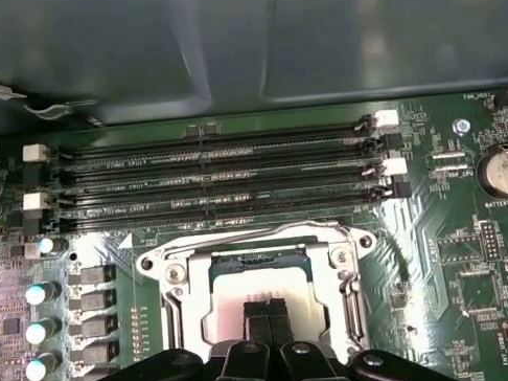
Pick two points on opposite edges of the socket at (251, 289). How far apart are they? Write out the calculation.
Physical size ≈ 8.4 cm
Edges: (159, 287), (362, 292)
Size in the image = √((362 − 159)² + (292 − 287)²) = 203 px
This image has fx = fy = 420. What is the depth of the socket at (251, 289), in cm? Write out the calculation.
Distance from the camera = focal length × physical size ÷ size in the image = 420 × 8.4 ÷ 203 = 17.4 cm
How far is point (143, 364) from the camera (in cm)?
9.9
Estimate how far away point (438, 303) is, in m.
0.17
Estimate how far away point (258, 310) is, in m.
0.16
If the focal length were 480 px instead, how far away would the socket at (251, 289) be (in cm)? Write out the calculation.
Distance from the camera = focal length × physical size ÷ size in the image = 480 × 8.4 ÷ 203 = 19.9 cm
